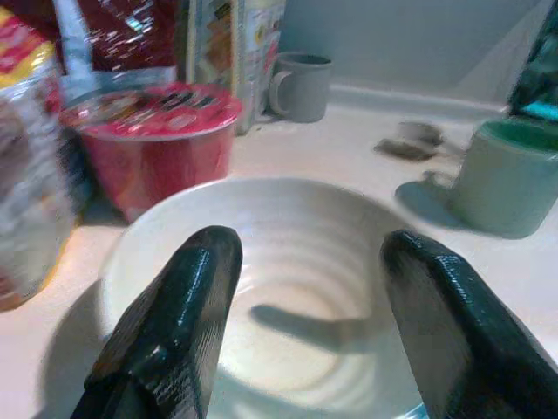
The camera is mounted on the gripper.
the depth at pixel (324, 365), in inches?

7.7 inches

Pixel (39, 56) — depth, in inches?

9.2 inches

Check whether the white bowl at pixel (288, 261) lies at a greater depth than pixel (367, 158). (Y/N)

N

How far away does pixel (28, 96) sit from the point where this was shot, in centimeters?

21.0 centimeters

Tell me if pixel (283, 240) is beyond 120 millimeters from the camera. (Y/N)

Y

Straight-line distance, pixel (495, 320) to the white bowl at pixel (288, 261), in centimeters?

16.7 centimeters

